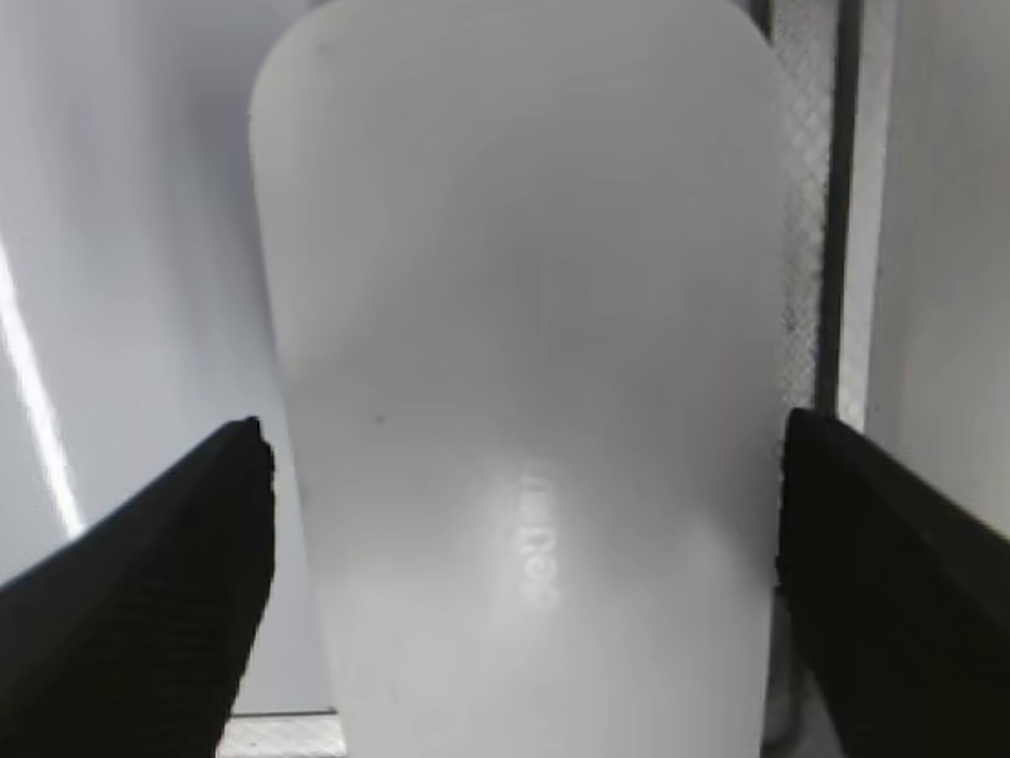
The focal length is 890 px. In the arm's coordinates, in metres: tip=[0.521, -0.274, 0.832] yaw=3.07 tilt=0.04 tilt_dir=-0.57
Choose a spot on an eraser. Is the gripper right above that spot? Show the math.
Eraser: at (528, 320)
Where the gripper would land: (523, 474)
Error right in the picture ~ 0.001 m
Error up in the picture ~ 0.023 m
Picture right, in the arm's axes = (cos(yaw), sin(yaw)) = (cos(3.07), sin(3.07)) = (-0.997, 0.072)
Picture up, in the arm's axes = (-sin(yaw), cos(yaw)) = (-0.072, -0.997)
Move = error right * picture right + error up * picture up = 0.001 * (-0.997, 0.072) + 0.023 * (-0.072, -0.997) = (-0.003, -0.023) m
Goal = tip + move = (0.521, -0.274) + (-0.003, -0.023) = (0.518, -0.297) m
Distance to move = sqrt((-0.003)**2 + (-0.023)**2) = 0.023 m
Lined up (within 0.02 m)? 0.023 >= 0.02, so no
